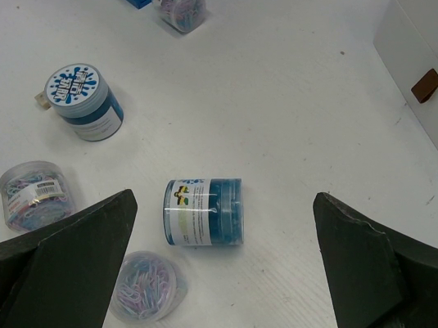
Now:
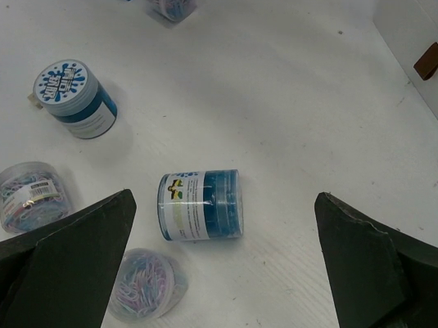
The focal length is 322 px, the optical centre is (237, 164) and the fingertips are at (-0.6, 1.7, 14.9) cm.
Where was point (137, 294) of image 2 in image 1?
[139, 296]
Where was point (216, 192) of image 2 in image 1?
[221, 200]
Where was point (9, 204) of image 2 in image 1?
[14, 202]
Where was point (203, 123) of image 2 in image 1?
[207, 133]
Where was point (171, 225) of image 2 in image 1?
[176, 230]
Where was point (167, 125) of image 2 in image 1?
[172, 132]
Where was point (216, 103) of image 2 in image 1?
[221, 113]
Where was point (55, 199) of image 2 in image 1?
[60, 199]
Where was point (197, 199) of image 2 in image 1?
[203, 206]
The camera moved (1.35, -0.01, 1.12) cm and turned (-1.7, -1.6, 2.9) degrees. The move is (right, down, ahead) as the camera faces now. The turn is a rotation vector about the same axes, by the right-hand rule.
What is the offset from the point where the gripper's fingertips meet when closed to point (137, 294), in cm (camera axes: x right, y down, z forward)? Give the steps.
Match in image 1: (139, 296)
Lens distortion: small
With the camera's turn undone = (139, 296) rotated by (1.7, 1.6, -2.9) degrees = (156, 288)
Shift in x = 156 - 137 = 19 px
Pixels from centre = 156 - 237 = -81 px
Depth = (focal length * move right - pixels from centre * move ahead) / shift = (322 * 1.35 - (-81) * 1.12) / 19 = (434.7 - (-90.72)) / 19 = 525.42 / 19 = 27.7 cm
Right of the camera ~ -8.7 cm
Down from the camera ~ 11.3 cm
From the fingertips = (right, down, depth) - fingertips = (-8.7, 11.3, 27.7) - (-0.6, 1.7, 14.9) = (-8.1, 9.6, 12.8) cm
Between the fingers? no
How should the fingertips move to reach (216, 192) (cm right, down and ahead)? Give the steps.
Match in image 1: (221, 200)
Lens distortion: small
With the camera's turn undone = (221, 200) rotated by (1.7, 1.6, -2.9) degrees = (232, 191)
Shift in x = 232 - 216 = 16 px
Pixels from centre = 232 - 237 = -5 px
Depth = (focal length * move right - pixels from centre * move ahead) / shift = (322 * 1.35 - (-5) * 1.12) / 16 = (434.7 - (-5.6)) / 16 = 440.3 / 16 = 27.5 cm
Right of the camera = (x - centre x) * depth / focal length = (216 - 237) * 27.5 / 322 = -1.8 cm
Down from the camera = (y - centre y) * depth / focal length = (192 - 164) * 27.5 / 322 = 2.4 cm
From the fingertips = (right, down, depth) - fingertips = (-1.8, 2.4, 27.5) - (-0.6, 1.7, 14.9) = (-1.2, 0.7, 12.6) cm
Between the fingers? no
